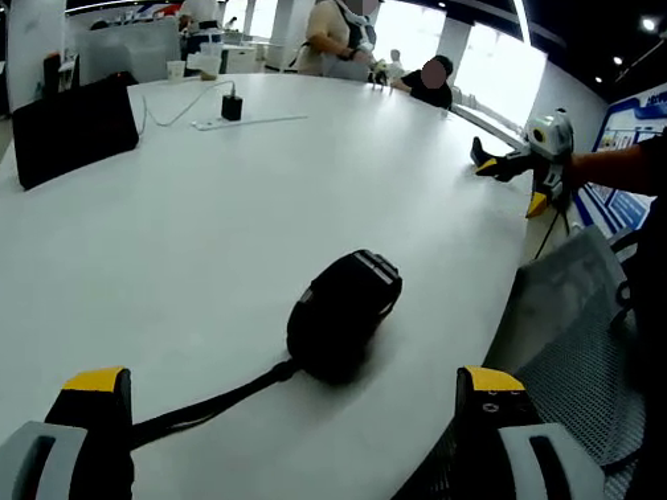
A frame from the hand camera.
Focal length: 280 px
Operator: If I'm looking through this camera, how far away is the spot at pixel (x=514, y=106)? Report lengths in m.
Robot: 3.684 m
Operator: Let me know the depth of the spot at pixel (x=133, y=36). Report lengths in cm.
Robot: 66.6 cm
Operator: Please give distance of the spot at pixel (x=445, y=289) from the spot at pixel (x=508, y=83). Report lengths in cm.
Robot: 528.4 cm
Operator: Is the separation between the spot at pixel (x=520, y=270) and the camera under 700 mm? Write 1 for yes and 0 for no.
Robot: 1
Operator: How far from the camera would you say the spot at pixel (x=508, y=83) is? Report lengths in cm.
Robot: 354.9 cm
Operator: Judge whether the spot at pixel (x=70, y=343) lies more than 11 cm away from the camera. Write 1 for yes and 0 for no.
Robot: 1
